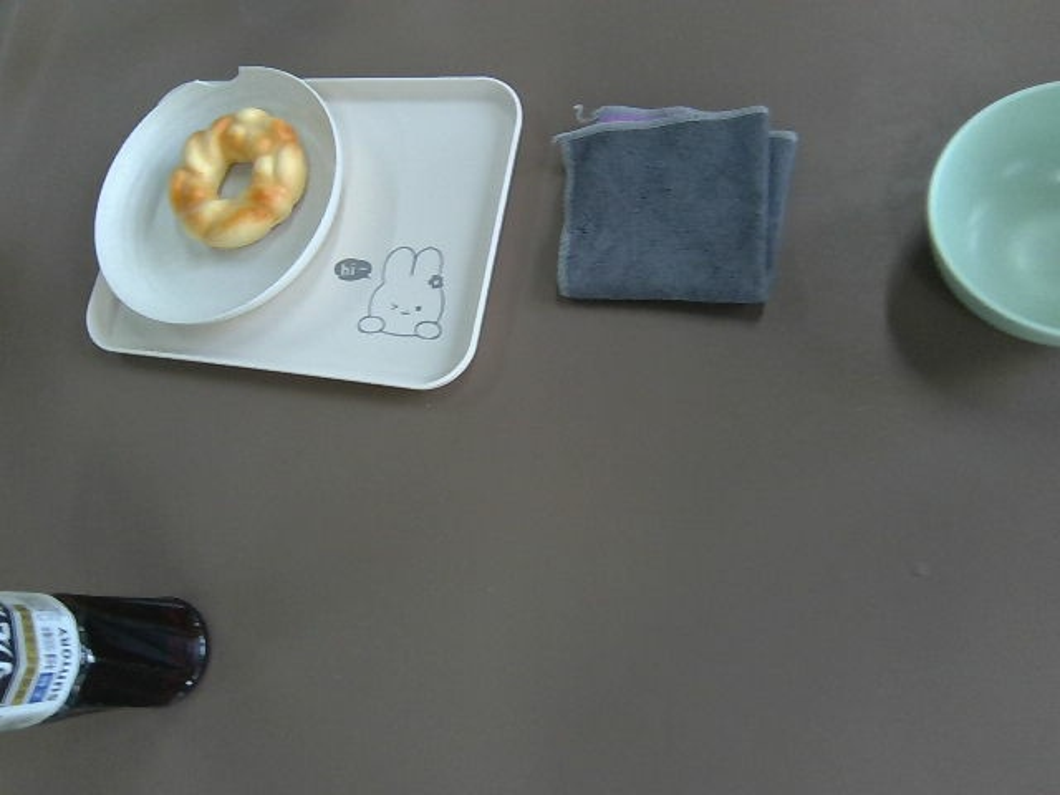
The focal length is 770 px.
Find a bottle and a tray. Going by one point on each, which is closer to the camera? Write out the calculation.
Bottle: pixel (78, 655), depth ≈ 38.3 cm
Tray: pixel (385, 310), depth ≈ 50.0 cm
Depths: 38.3 < 50.0
Closer to the camera: bottle
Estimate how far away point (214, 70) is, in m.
0.605
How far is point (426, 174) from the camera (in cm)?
52.0
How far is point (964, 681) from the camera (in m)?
0.359
